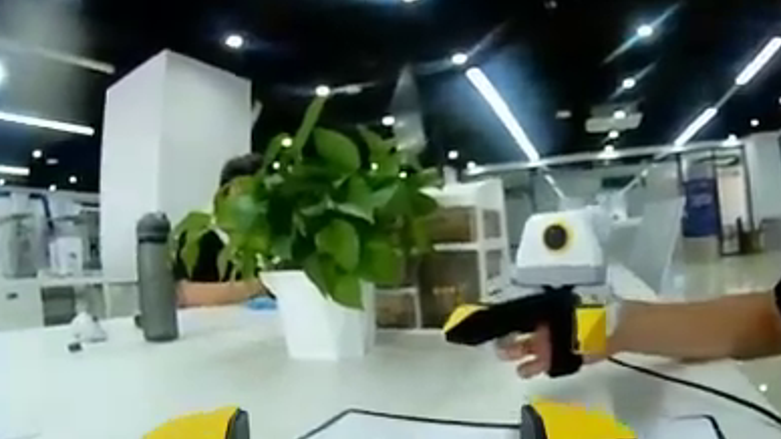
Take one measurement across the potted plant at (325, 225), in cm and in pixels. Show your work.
Actual size ≈ 26.9 cm
Opposite edges: (270, 290), (395, 145)
Size in the image = sqrt((395 - 270)^2 + (290 - 145)^2) = 191 px
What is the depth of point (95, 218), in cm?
463.7
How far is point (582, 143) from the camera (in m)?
5.481
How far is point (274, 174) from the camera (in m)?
0.571
